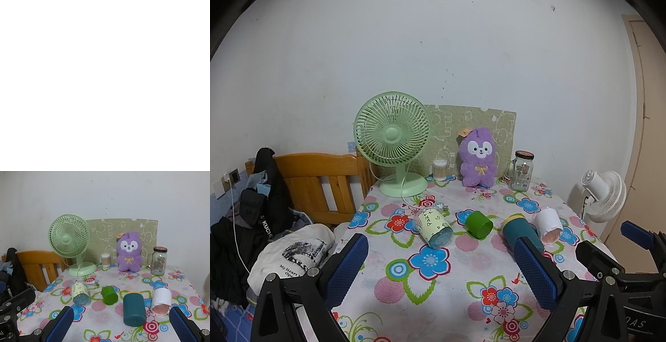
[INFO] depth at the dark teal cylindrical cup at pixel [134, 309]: 27.6 centimetres
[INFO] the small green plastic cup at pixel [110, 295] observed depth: 36.4 centimetres
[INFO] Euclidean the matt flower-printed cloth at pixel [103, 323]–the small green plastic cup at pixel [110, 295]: 9.9 centimetres
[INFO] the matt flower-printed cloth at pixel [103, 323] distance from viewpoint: 29.5 centimetres
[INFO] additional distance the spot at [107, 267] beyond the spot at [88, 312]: 34.4 centimetres
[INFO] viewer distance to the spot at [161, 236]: 61.8 centimetres
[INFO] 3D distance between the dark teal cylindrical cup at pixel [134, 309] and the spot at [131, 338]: 8.1 centimetres
